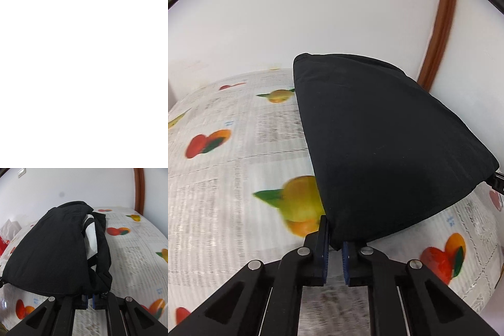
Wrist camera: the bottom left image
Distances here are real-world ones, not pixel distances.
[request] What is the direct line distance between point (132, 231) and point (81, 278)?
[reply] roughly 259 millimetres
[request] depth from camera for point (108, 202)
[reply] roughly 484 millimetres
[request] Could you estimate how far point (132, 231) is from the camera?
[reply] roughly 246 millimetres
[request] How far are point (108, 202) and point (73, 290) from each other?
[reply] roughly 598 millimetres
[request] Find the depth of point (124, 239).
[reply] roughly 221 millimetres
